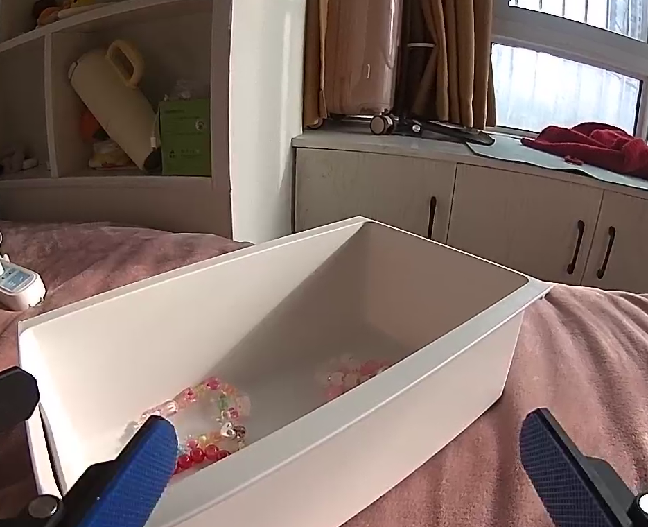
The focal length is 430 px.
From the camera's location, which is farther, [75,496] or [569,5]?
[569,5]

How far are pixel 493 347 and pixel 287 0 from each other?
77.5cm

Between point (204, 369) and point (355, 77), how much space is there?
912 mm

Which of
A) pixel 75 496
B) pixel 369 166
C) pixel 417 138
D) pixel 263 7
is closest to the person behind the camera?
pixel 75 496

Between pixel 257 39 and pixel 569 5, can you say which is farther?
pixel 569 5

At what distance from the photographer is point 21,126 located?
81.1 centimetres

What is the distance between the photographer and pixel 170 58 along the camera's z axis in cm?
66.3

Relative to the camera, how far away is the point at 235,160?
0.627 metres

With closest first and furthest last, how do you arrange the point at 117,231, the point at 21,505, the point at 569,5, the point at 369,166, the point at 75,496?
the point at 75,496, the point at 21,505, the point at 117,231, the point at 369,166, the point at 569,5

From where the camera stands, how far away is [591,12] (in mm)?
1112

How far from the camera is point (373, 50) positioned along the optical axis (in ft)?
3.219

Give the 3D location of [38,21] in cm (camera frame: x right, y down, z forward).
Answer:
(-58.4, -49.9, 61.6)

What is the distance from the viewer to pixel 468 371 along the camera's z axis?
0.723 feet

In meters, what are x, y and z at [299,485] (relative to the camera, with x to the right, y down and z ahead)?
(-0.011, 0.089, 0.155)

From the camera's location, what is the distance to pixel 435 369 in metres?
0.176

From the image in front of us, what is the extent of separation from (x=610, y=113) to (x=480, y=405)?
60.23 inches

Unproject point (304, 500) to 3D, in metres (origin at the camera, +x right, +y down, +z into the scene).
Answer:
(-0.009, 0.101, 0.162)

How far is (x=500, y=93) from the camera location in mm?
1336

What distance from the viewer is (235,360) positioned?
12.53 inches

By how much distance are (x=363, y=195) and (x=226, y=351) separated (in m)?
0.679

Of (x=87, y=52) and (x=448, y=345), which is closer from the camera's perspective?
(x=448, y=345)

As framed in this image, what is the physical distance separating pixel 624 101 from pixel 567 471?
1.697m

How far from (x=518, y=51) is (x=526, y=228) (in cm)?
80.7
